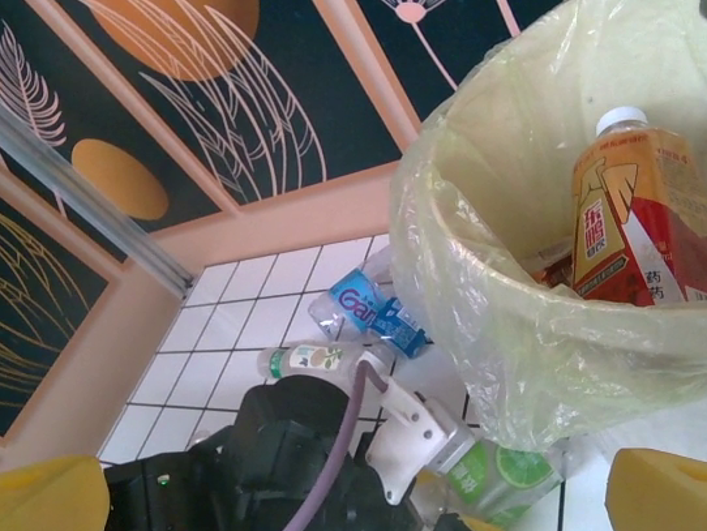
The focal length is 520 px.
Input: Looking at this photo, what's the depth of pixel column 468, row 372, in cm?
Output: Estimated at 23.5cm.
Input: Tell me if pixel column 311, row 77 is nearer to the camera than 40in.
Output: Yes
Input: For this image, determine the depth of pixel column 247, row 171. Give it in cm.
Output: About 77.7cm.
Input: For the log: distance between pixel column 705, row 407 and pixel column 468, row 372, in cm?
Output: They're about 9.4cm apart.
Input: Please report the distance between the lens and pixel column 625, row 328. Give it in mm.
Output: Around 173mm.
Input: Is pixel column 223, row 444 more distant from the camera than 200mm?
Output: Yes
